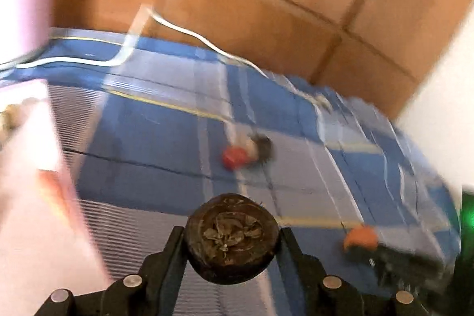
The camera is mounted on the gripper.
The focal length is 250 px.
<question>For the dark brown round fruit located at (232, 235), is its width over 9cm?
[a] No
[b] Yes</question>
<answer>a</answer>
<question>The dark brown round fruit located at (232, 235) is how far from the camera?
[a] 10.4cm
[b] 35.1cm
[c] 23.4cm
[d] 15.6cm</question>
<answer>a</answer>
